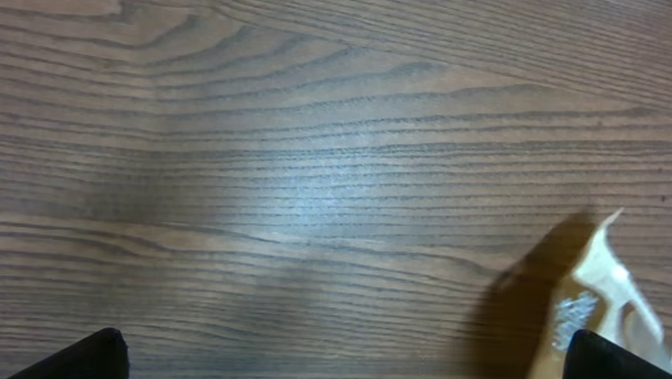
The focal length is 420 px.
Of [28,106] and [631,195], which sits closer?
[28,106]

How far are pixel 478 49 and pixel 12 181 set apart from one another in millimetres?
287

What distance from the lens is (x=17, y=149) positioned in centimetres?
21.8

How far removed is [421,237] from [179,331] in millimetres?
155

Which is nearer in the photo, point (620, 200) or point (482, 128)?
point (482, 128)

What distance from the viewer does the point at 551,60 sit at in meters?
0.293

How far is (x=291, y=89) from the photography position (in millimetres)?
251

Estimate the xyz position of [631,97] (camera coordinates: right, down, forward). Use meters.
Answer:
(0.221, -0.069, 0.307)

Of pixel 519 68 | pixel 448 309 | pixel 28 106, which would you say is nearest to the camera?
pixel 28 106

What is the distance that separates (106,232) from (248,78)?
4.59 inches

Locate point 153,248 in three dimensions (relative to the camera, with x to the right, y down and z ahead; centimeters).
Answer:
(-10.1, 3.3, 22.9)

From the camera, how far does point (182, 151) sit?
236mm

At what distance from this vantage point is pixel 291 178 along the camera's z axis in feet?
0.814

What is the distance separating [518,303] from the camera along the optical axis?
0.909ft

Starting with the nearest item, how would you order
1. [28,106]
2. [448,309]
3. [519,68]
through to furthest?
1. [28,106]
2. [448,309]
3. [519,68]

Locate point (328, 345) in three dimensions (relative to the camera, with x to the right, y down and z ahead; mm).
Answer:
(-5, 94, 248)

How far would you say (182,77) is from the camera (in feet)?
0.780

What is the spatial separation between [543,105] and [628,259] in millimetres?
132

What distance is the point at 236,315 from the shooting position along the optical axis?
0.777ft

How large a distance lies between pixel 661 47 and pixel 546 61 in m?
0.105

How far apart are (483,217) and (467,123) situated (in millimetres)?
64

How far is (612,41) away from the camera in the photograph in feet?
1.002
